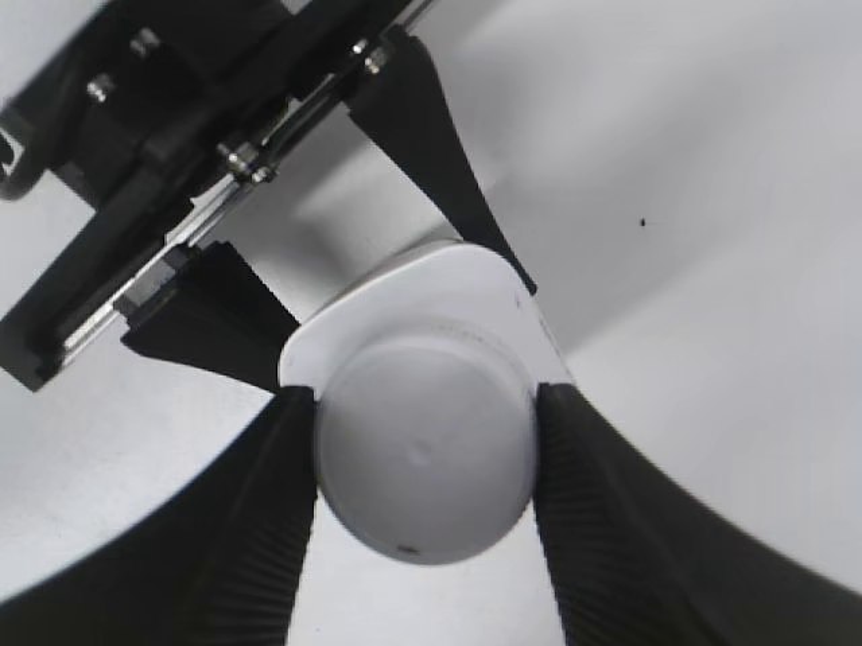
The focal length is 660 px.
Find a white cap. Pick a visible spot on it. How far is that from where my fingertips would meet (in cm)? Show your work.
Where the fingertips would meet: at (427, 437), depth ≈ 12.1 cm
White cap: at (424, 450), depth ≈ 10.5 cm
Forward = object depth - fingertip depth = 10.5 - 12.1 = -1.6 cm
Right of the fingertips ≈ 0.0 cm
Down from the fingertips ≈ -0.1 cm
Straight-line distance = √(forward² + right² + down²) = √((-1.6)² + 0.0² + (-0.1)²) = 1.6 cm
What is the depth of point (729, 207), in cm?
23.1
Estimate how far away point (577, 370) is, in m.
0.240
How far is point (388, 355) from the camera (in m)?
0.107
